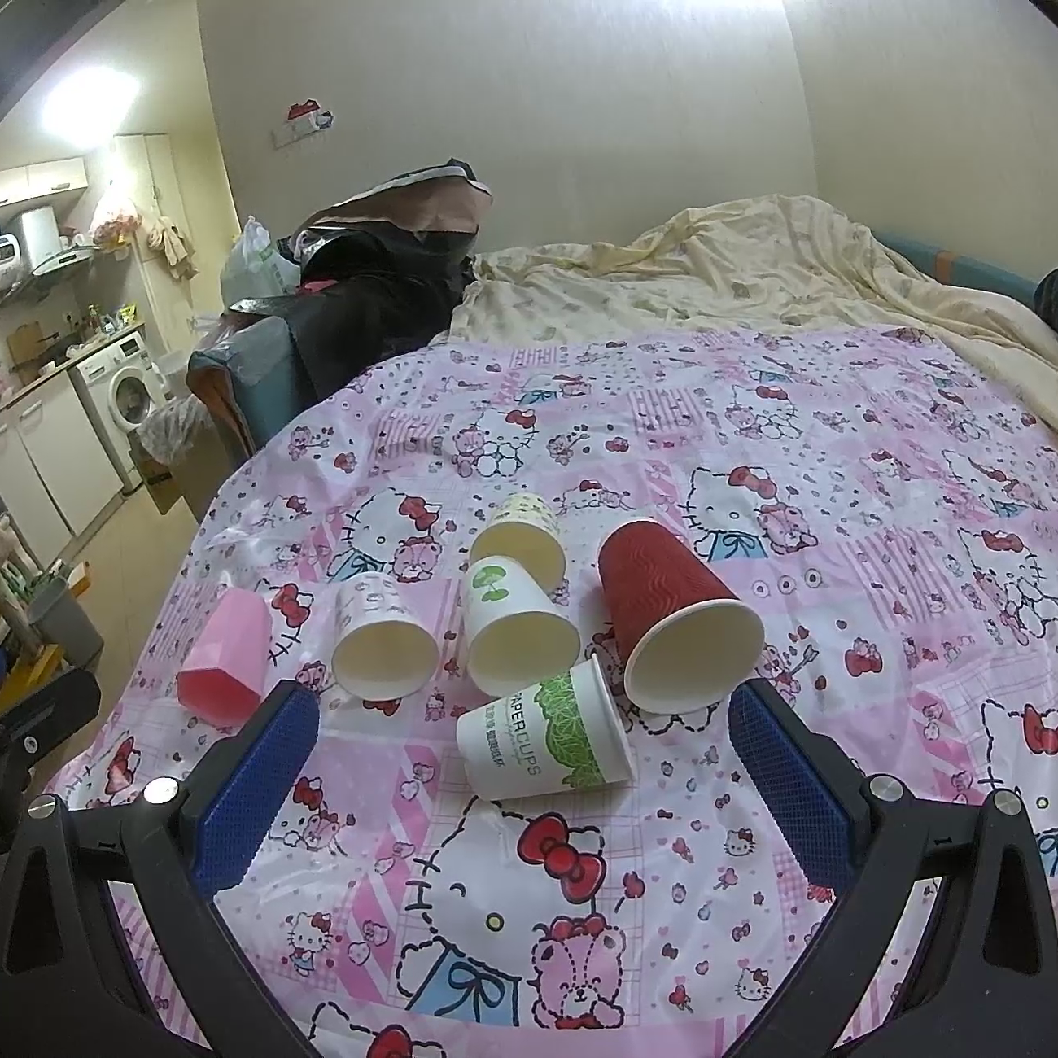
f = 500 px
As the camera sees it, how much left or right, up or down, and forward or back does the red cup at x=689, y=640 need to travel to get to the white patterned cup at x=382, y=659?
181 mm left, then 21 mm down, then 47 mm forward

Toward the washing machine at x=120, y=383: must the red cup at x=689, y=640 shift left or right in the frame?
Left

The white patterned cup at x=382, y=659 narrower than 40 mm? Yes or no?
No

With the red cup at x=689, y=640 as the destination, does the washing machine at x=120, y=383 travel closer to the camera or farther from the camera?
Closer

Against the washing machine at x=120, y=383, is the red cup at x=689, y=640 down or up in the picture?
Down

